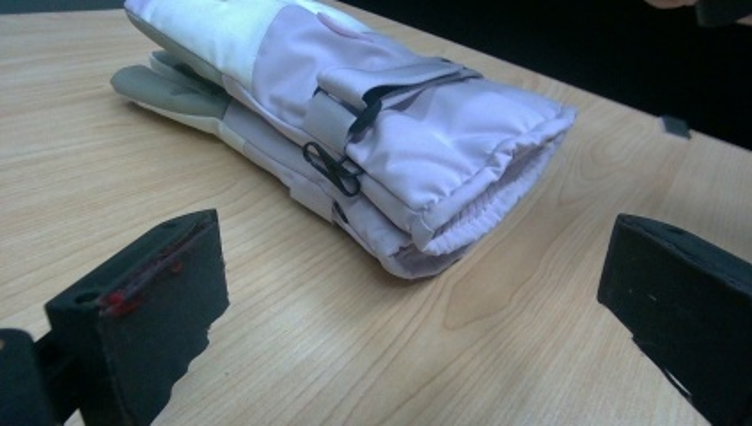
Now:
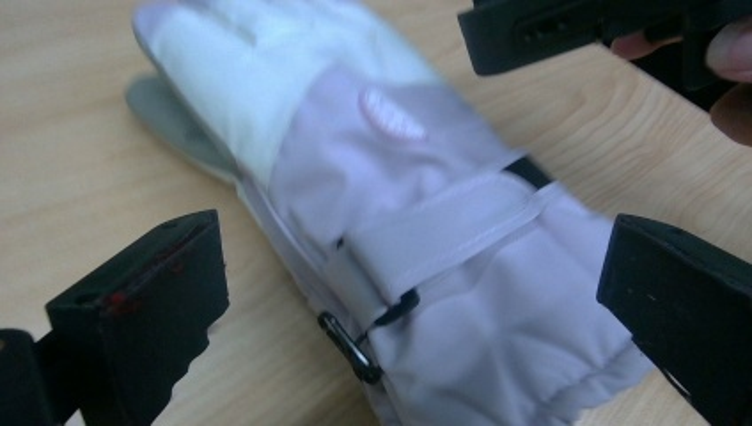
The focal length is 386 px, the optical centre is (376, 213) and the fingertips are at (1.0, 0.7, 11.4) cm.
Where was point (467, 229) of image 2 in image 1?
[412, 72]
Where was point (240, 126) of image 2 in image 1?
[224, 45]
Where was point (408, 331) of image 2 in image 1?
[377, 135]
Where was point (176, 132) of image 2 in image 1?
[162, 93]
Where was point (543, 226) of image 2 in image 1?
[467, 83]
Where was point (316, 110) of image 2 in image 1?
[286, 23]
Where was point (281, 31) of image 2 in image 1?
out of view
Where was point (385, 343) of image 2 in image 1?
[362, 149]
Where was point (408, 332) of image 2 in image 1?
[377, 134]
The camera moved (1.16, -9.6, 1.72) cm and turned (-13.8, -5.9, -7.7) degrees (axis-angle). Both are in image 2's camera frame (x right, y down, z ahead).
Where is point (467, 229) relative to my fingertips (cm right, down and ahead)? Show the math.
Match in image 1: (412, 72)
Lens distortion: small
With the camera's turn undone = (412, 72) rotated by (13.8, 5.9, 7.7) degrees = (489, -40)
Disparity in y = -40 − 229 = -269 px
Pixels from centre = -40 − 213 = -253 px
Depth = (focal length × move down − pixels from centre × move ahead) ÷ disparity = (386 × (-9.6) − (-253) × 1.72) ÷ (-269) = (-3705.6 − (-435.16)) ÷ (-269) = -3270.44 ÷ (-269) = 12.2 cm
Right of the camera = (x − centre x) × depth ÷ focal length = (467 − 376) × 12.2 ÷ 386 = 2.9 cm
Down from the camera = (y − centre y) × depth ÷ focal length = (229 − 213) × 12.2 ÷ 386 = 0.5 cm
From the fingertips = (right, down, depth) − fingertips = (2.9, 0.5, 12.2) − (1.0, 0.7, 11.4) = (1.9, -0.2, 0.8) cm
Is that point where the fingertips would close? maybe
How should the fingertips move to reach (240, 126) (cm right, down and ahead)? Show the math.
Match in image 1: (224, 45)
Lens distortion: small
With the camera's turn undone = (224, 45) rotated by (13.8, 5.9, 7.7) degrees = (282, -92)
Disparity in y = -92 − 126 = -218 px
Pixels from centre = -92 − 213 = -305 px
Depth = (focal length × move down − pixels from centre × move ahead) ÷ disparity = (386 × (-9.6) − (-305) × 1.72) ÷ (-218) = (-3705.6 − (-524.6)) ÷ (-218) = -3181 ÷ (-218) = 14.6 cm
Right of the camera = (x − centre x) × depth ÷ focal length = (240 − 376) × 14.6 ÷ 386 = -5.1 cm
Down from the camera = (y − centre y) × depth ÷ focal length = (126 − 213) × 14.6 ÷ 386 = -3.3 cm
From the fingertips = (right, down, depth) − fingertips = (-5.1, -3.3, 14.6) − (1.0, 0.7, 11.4) = (-6.1, -4.0, 3.2) cm
Is that point where the fingertips would close? no
